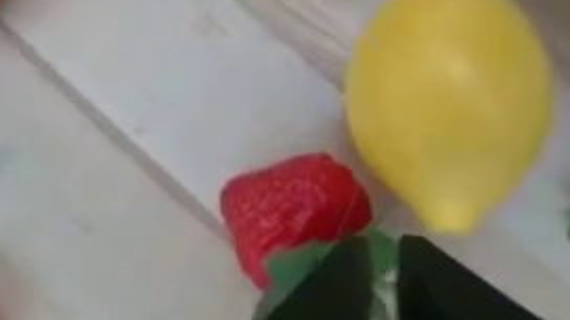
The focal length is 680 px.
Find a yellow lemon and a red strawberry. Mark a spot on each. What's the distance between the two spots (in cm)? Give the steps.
Yellow lemon: pixel (447, 82), depth ≈ 12.9 cm
Red strawberry: pixel (300, 212), depth ≈ 14.6 cm
Difference across the image ≈ 3.9 cm
Depth difference = 14.6 − 12.9 = 1.7 cm
Straight-line distance = √(difference across the image² + depth difference²) = √(3.9² + 1.7²) = 4.3 cm
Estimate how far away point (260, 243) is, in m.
0.15
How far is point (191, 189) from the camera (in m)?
0.17
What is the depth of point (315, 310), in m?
0.08
